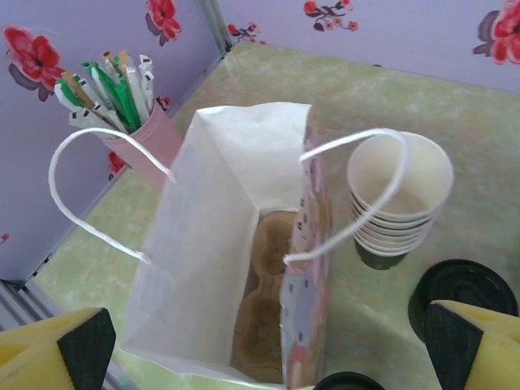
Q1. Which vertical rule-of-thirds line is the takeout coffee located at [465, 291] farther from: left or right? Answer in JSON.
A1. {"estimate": "left"}

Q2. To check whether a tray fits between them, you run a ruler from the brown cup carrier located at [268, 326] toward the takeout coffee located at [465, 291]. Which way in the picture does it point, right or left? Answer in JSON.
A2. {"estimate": "right"}

